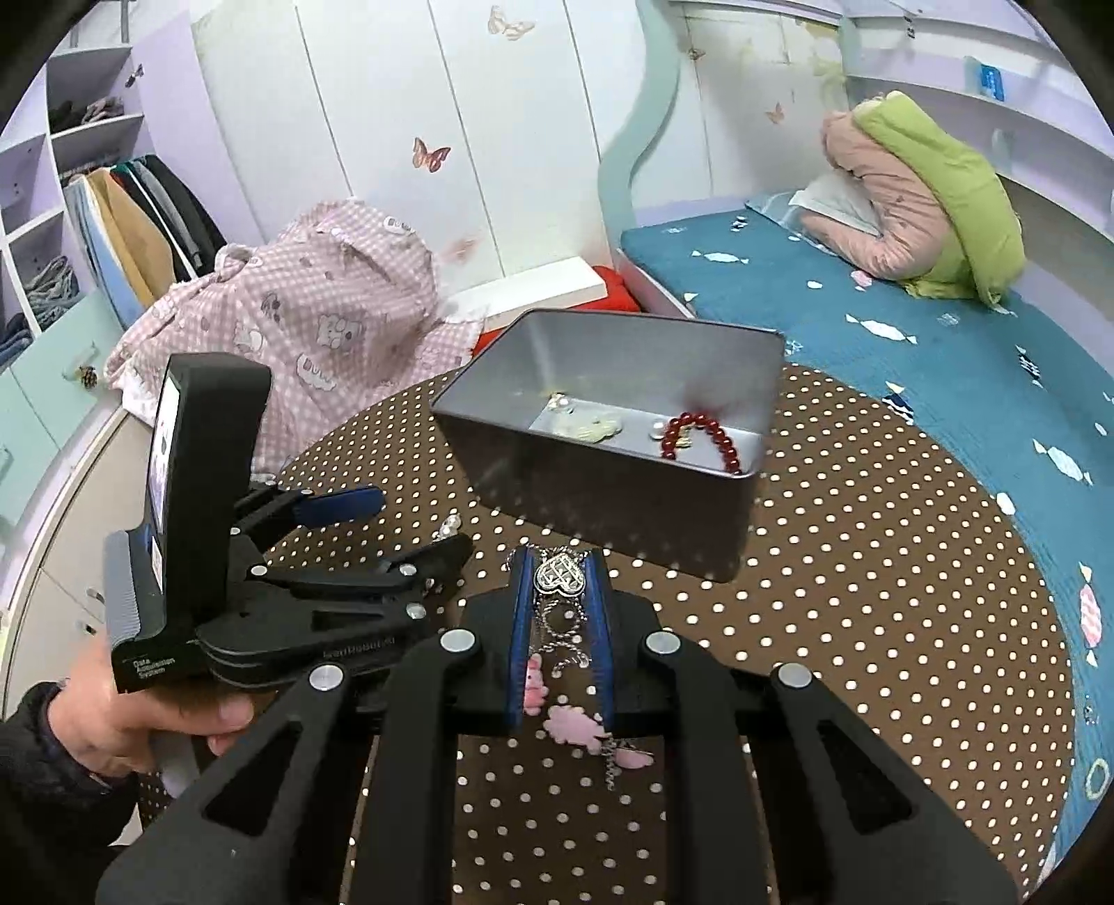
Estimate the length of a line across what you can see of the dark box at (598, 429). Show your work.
Actual size ~ 11.4 cm
Opposite edges: (574, 535), (625, 313)
Apparent size = sqrt((625 - 574)**2 + (535 - 313)**2) = 228 px
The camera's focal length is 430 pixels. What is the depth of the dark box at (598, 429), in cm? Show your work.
Depth = focal length * actual size / apparent size = 430 * 11.4 / 228 = 21.5 cm
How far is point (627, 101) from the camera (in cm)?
101.7
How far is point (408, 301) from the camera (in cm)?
103.2
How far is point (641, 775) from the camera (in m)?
0.12
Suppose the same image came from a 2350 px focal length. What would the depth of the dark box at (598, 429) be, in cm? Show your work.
Depth = focal length * actual size / apparent size = 2350 * 11.4 / 228 = 117.5 cm
